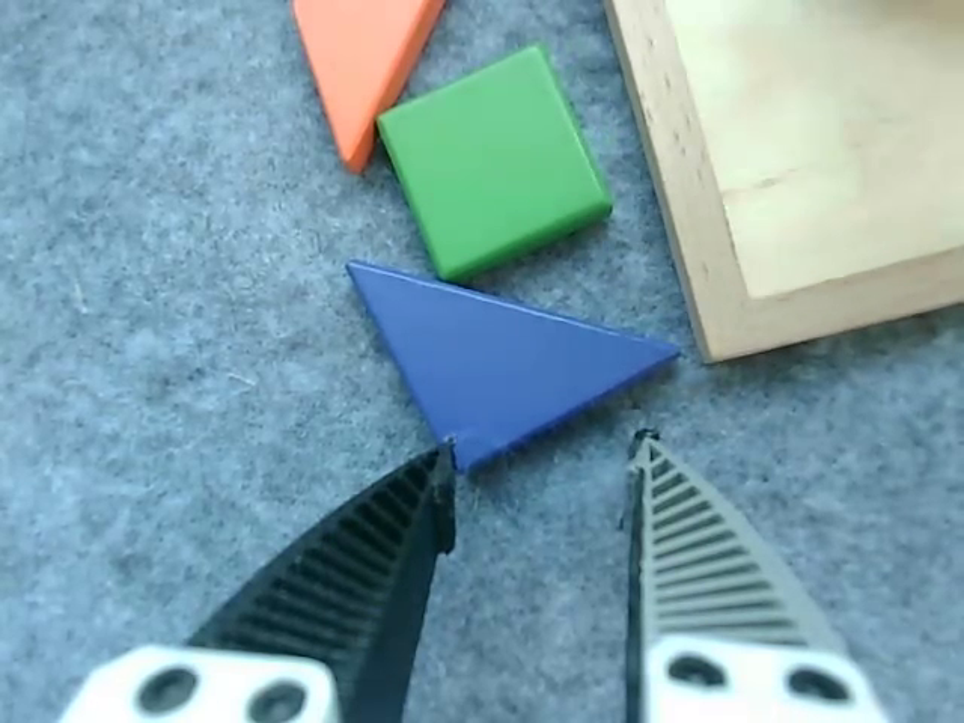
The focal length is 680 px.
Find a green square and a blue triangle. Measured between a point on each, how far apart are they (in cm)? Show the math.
Green square: pixel (500, 176), depth ≈ 12.6 cm
Blue triangle: pixel (497, 369), depth ≈ 12.3 cm
Gap across the image ≈ 3.6 cm
Depth gap = 12.6 - 12.3 = 0.3 cm
Straight-line distance = √(gap across the image² + depth gap²) = √(3.6² + 0.3²) = 3.6 cm
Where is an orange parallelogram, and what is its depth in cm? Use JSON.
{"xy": [363, 44], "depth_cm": 13.0}
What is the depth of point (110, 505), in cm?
13.8
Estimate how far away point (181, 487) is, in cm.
13.7
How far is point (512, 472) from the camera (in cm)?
13.1
